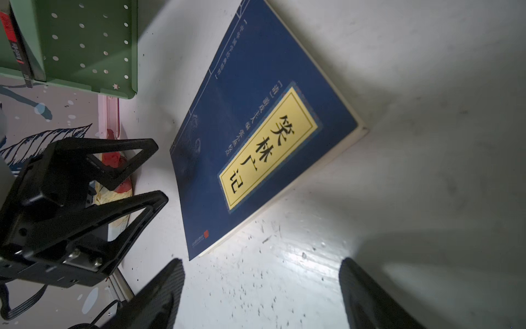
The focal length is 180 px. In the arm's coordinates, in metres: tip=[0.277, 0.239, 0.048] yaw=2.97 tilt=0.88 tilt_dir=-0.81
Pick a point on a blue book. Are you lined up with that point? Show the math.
Blue book: pixel (271, 121)
Going straight down, the gripper lands at: (301, 246)
Error right in the picture ≈ -0.013 m
Error up in the picture ≈ 0.076 m
Picture right, in the arm's axes = (cos(yaw), sin(yaw)) = (cos(2.97), sin(2.97)) = (-0.985, 0.171)
Picture up, in the arm's axes = (-sin(yaw), cos(yaw)) = (-0.171, -0.985)
Move = error right * picture right + error up * picture up = -0.013 * (-0.985, 0.171) + 0.076 * (-0.171, -0.985) = (0.000, -0.077) m
New position = tip + move = (0.277, 0.239) + (0.000, -0.077) = (0.277, 0.162) m
Distance to move = sqrt(0.000^2 + (-0.077)^2) = 0.077 m
Lined up (within 0.02 m)? 0.077 >= 0.02, so no
